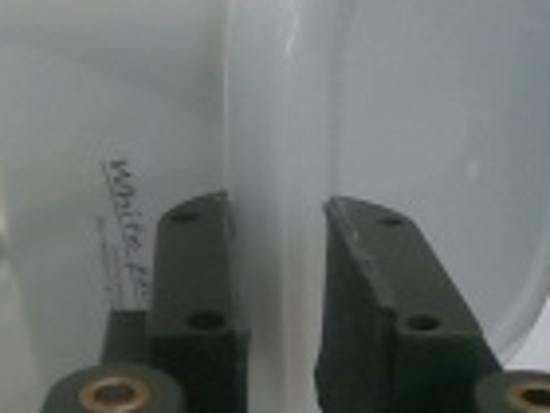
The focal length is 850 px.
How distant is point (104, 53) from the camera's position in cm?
14.9

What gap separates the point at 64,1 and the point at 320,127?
57mm

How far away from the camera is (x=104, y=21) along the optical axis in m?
0.148

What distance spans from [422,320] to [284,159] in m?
0.043

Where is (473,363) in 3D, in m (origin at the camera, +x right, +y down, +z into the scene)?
(0.019, 0.015, 0.083)

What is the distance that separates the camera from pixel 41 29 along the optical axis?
0.522ft

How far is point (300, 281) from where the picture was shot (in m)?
0.127

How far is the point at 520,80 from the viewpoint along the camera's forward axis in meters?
0.198

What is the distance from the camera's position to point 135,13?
144 mm

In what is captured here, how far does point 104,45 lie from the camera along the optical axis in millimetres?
148

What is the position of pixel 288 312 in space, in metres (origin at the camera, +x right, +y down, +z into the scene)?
(0.002, 0.016, 0.127)

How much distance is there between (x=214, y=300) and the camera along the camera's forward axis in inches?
3.49

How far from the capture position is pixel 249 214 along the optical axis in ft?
0.413

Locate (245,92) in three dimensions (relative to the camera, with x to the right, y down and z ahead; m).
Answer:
(-0.004, -0.016, 0.121)

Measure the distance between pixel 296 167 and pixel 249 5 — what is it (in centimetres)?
2.3
